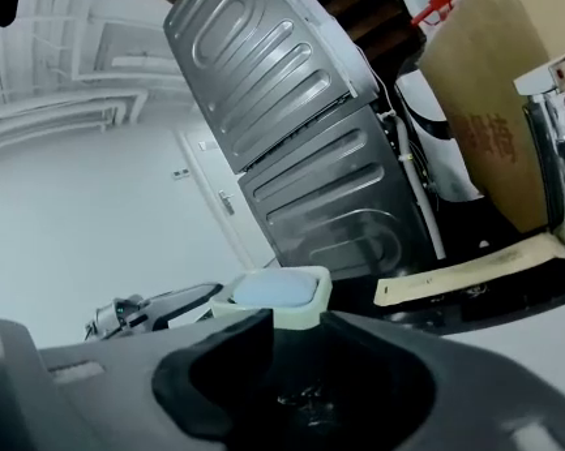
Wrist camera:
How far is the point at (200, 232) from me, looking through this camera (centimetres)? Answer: Depth: 213.2 cm.
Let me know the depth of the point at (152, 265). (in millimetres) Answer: 1680 mm.
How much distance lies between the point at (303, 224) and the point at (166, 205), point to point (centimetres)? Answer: That's roughly 183.3 cm.
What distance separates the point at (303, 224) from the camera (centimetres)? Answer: It's about 63.4 cm away.
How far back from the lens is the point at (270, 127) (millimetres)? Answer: Its depth is about 544 mm.
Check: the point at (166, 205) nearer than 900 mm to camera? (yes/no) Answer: no
